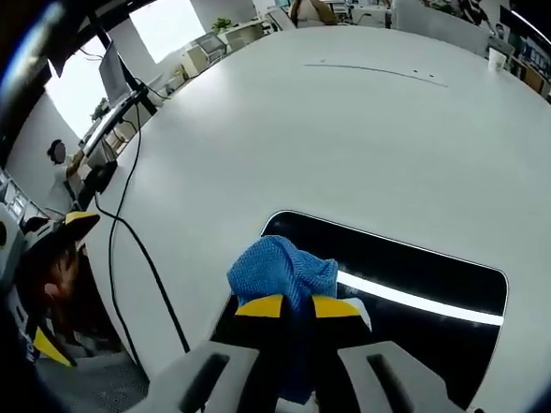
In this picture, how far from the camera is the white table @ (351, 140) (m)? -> About 0.193m.
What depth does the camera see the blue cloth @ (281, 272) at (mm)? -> I'd say 109mm.
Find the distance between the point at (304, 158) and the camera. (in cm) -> Close to 19.8cm.
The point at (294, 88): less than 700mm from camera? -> yes
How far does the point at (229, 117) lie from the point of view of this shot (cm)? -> The camera is 29.6cm from the point at (229, 117).
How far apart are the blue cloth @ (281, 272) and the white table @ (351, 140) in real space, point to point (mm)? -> It comes to 159mm.
